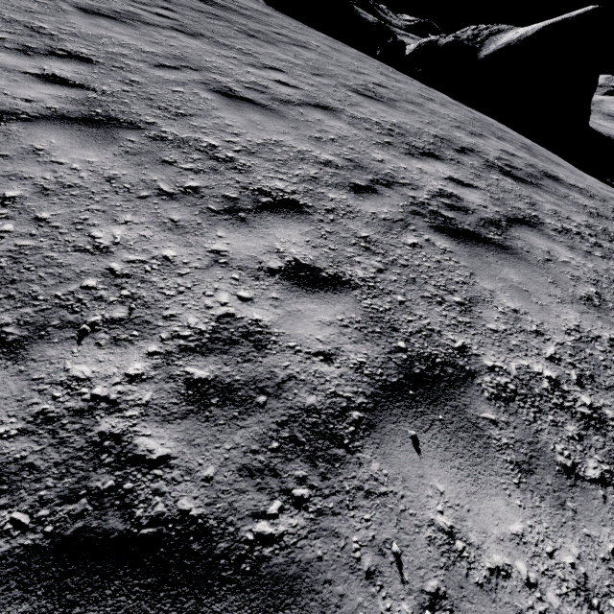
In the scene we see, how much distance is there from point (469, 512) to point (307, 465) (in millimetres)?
878

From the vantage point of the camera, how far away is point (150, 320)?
1.85 metres

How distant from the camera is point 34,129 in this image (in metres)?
2.90

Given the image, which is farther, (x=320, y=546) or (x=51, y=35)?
(x=51, y=35)

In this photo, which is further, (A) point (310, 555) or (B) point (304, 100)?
(B) point (304, 100)

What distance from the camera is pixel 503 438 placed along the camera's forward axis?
1937 millimetres

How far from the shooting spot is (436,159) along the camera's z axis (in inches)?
225

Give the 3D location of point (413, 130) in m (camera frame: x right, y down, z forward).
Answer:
(2.29, -3.77, 6.58)

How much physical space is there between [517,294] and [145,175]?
3858mm

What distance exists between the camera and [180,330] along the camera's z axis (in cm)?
186

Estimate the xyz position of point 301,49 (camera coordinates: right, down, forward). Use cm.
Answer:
(-16, -790, 941)

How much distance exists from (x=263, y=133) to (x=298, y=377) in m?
3.76

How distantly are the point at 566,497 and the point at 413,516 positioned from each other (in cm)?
103

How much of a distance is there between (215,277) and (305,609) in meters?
1.85

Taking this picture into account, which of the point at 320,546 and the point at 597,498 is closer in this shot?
the point at 320,546

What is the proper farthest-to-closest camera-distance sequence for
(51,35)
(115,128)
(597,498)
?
(51,35) > (115,128) > (597,498)

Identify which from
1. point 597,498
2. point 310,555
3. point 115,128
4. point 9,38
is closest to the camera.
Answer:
point 310,555

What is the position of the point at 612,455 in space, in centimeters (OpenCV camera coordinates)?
(206, 100, 207)

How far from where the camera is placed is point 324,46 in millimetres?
11078

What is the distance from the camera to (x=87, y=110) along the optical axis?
134 inches

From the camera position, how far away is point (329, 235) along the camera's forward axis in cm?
299

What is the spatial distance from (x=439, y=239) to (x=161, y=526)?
3.54 meters

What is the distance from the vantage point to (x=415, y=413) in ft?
6.23
